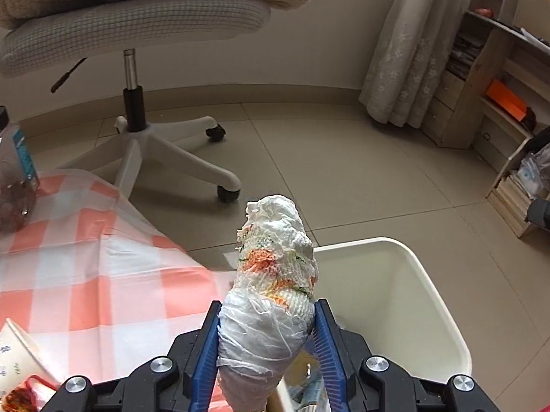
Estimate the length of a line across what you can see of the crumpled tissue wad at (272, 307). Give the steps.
True size: about 3.5 cm
Opposite edges: (225, 297), (313, 317)
Size in the image = sqrt((313 - 225)^2 + (317 - 297)^2) = 90 px
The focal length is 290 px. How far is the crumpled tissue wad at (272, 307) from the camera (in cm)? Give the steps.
Depth = focal length * true size / size in the image = 290 * 3.5 / 90 = 11.3 cm
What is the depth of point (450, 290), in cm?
66.5
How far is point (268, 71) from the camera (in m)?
1.115
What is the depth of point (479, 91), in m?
0.992
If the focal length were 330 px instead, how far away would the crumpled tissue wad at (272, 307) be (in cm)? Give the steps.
Depth = focal length * true size / size in the image = 330 * 3.5 / 90 = 12.8 cm
